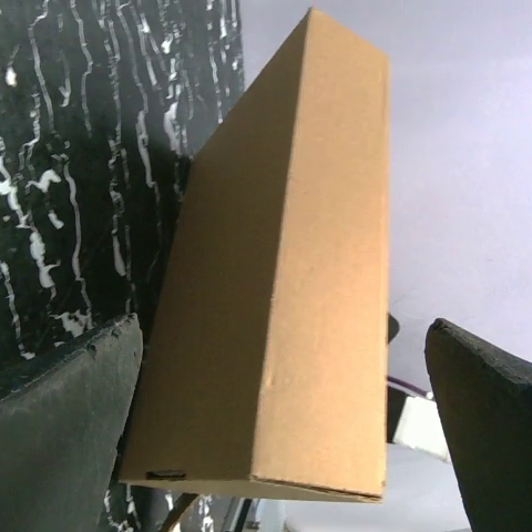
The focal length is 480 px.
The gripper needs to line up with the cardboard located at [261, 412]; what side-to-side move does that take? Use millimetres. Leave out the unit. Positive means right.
-8
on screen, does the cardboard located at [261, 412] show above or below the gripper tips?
below
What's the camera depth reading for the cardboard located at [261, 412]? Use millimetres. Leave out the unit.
176
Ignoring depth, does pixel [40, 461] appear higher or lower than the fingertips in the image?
lower
